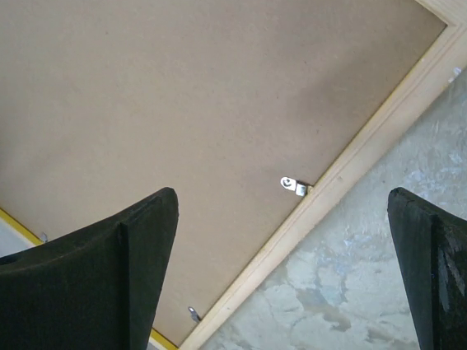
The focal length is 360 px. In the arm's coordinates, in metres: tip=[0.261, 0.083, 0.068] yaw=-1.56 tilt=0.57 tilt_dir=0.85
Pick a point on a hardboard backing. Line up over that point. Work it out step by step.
Hardboard backing: at (189, 73)
Spot straight below the gripper: (329, 138)
Gap right in the picture: about -0.089 m
Gap up in the picture: about 0.026 m
Picture right, in the arm's axes = (cos(yaw), sin(yaw)) = (cos(-1.56), sin(-1.56)) = (0.011, -1.000)
Picture up, in the arm's axes = (-sin(yaw), cos(yaw)) = (1.000, 0.011)
Move = gap right * picture right + gap up * picture up = -0.089 * (0.011, -1.000) + 0.026 * (1.000, 0.011) = (0.025, 0.089) m
Target = tip + move = (0.261, 0.083) + (0.025, 0.089) = (0.286, 0.172) m
Distance to move = sqrt(0.025^2 + 0.089^2) = 0.092 m
Lined up before moving (within 0.02 m)? 0.092 >= 0.02, so no
